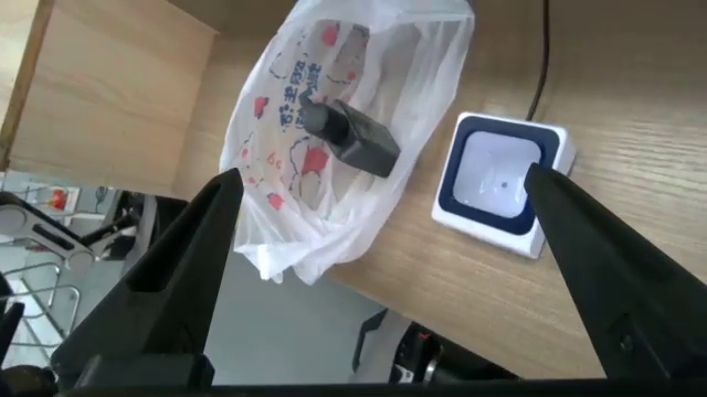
How long is the dark pump bottle, as best you can tell?
0.111 m
Camera distance of the dark pump bottle?
0.356 m
